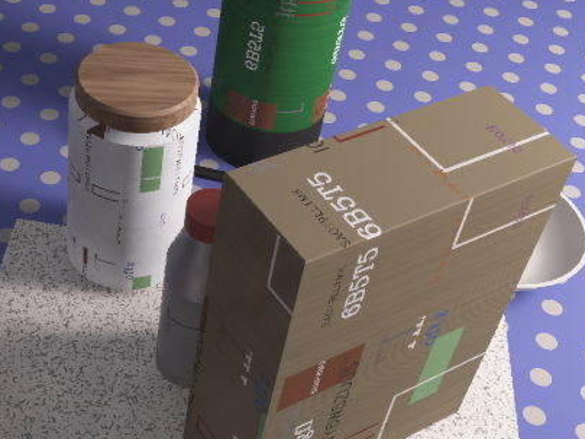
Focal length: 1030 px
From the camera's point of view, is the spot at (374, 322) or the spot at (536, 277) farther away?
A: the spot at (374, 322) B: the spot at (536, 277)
B

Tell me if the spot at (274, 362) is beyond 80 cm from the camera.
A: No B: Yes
A

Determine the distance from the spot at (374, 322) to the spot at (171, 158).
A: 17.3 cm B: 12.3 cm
A

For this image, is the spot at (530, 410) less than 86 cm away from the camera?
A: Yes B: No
A

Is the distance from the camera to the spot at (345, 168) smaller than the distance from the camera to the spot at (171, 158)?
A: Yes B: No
A

